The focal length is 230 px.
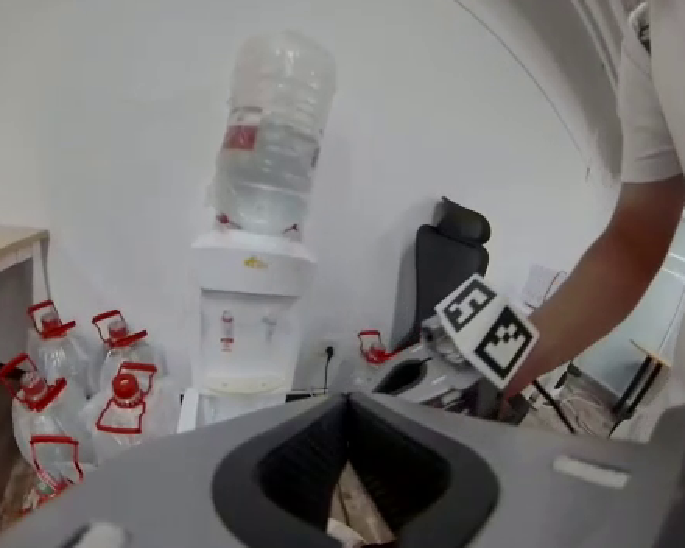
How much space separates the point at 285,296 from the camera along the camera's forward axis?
0.586 metres

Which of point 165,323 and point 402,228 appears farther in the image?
point 402,228

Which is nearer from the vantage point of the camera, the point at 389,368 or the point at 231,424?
the point at 231,424

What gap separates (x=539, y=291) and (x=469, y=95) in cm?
114.3

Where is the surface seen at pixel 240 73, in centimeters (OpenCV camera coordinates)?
(-23.3, -46.7, 42.9)

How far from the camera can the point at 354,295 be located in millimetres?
1011

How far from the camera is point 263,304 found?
57.7cm

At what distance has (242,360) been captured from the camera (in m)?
0.622

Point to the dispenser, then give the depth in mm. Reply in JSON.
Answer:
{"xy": [249, 315], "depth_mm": 577}

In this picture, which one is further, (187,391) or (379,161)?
(379,161)

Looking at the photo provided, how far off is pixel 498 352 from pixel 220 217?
618 mm

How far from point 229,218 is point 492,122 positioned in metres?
1.263

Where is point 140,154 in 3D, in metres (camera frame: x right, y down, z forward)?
(-0.626, -0.381, 0.559)

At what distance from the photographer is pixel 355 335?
1.082m

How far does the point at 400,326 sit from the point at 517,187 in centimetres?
101.4

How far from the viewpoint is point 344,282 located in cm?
97.8

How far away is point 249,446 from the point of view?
6.0cm

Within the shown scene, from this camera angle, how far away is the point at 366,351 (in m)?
0.904
